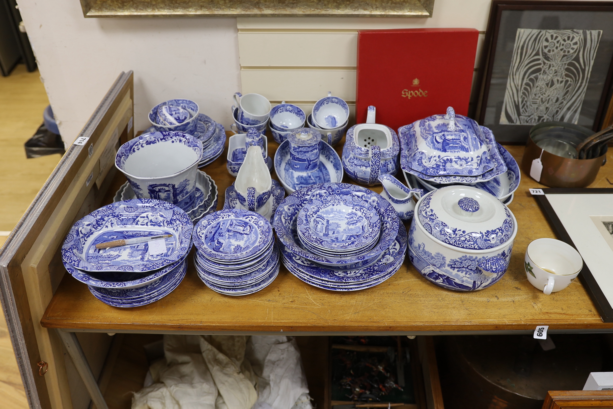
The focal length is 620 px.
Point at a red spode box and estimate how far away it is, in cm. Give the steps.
Pixel: (414, 72)
Opposite edges: (355, 88), (474, 56)
Span in the image = sqrt((474 - 355)**2 + (88 - 56)**2) = 123 px
Real span ~ 31.3 cm
Depth = focal length * real span / span in the image = 620 * 31.3 / 123 = 157.8 cm
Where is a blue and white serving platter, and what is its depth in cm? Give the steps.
Pixel: (127, 228)
Opposite edges: (62, 248), (192, 224)
Span in the image = sqrt((192 - 62)**2 + (248 - 224)**2) = 132 px
Real span ~ 27.3 cm
Depth = focal length * real span / span in the image = 620 * 27.3 / 132 = 128.2 cm
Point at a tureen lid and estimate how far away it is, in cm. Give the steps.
Pixel: (465, 217)
Opposite edges: (420, 206), (513, 228)
Span in the image = sqrt((513 - 420)**2 + (228 - 206)**2) = 96 px
Real span ~ 18.9 cm
Depth = focal length * real span / span in the image = 620 * 18.9 / 96 = 122.1 cm
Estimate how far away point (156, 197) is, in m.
1.338
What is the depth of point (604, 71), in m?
1.568
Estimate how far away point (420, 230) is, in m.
1.239
